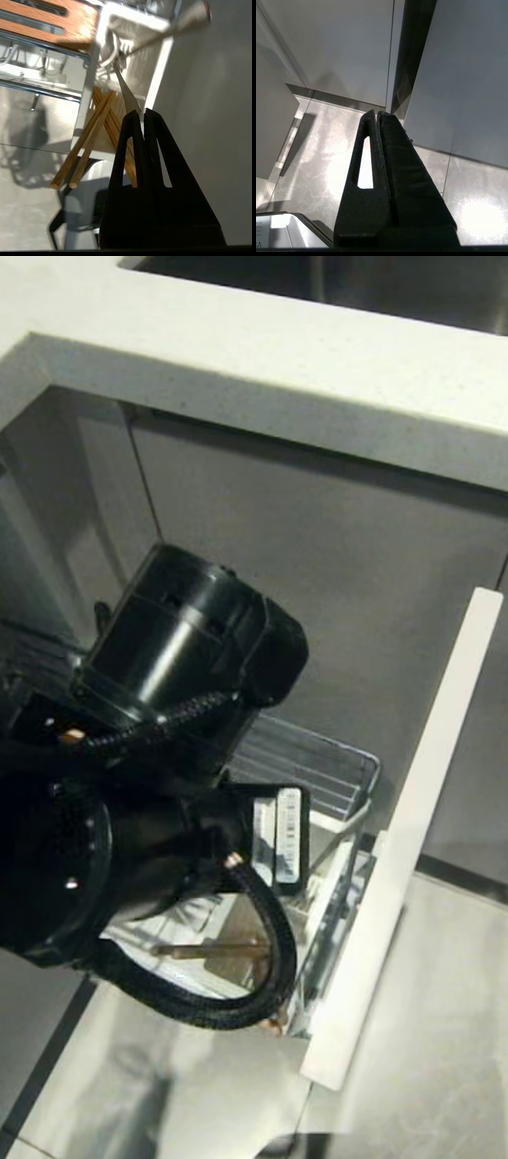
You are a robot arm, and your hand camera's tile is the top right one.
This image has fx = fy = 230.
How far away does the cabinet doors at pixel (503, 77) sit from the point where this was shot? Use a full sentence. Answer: From where the picture was taken, the cabinet doors at pixel (503, 77) are about 412 millimeters away.
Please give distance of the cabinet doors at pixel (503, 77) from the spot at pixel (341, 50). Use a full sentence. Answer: In the real scene, the cabinet doors at pixel (503, 77) and the spot at pixel (341, 50) are separated by 370 millimeters, point to point.
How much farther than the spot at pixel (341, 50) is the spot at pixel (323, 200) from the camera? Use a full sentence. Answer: The depth of the spot at pixel (323, 200) minus the depth of the spot at pixel (341, 50) comes out to 184 millimeters.
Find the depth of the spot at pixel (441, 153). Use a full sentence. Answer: From where the picture was taken, the spot at pixel (441, 153) is about 837 millimeters away.
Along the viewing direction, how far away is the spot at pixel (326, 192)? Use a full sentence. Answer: From the viewpoint of this photo, the spot at pixel (326, 192) is 768 millimeters away.
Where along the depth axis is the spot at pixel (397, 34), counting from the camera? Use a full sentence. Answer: The spot at pixel (397, 34) sits 478 millimeters from the camera.
